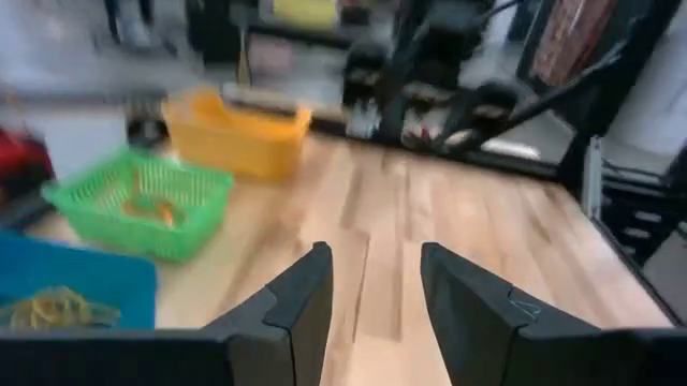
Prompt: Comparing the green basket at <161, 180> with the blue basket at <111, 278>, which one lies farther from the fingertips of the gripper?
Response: The green basket.

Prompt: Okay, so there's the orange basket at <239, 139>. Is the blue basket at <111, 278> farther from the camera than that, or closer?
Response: Closer.

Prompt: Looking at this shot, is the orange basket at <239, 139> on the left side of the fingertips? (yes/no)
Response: Yes.

